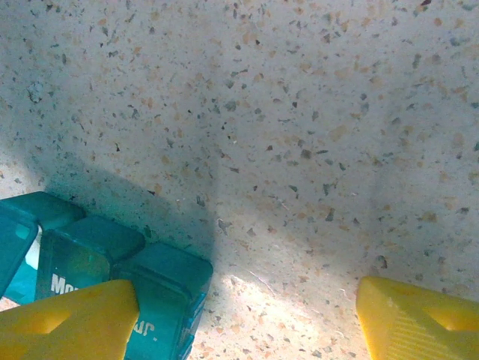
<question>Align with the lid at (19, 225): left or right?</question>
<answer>Left</answer>
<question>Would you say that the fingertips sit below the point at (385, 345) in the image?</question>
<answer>No</answer>
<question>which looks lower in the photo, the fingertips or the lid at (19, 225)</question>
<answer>The fingertips</answer>
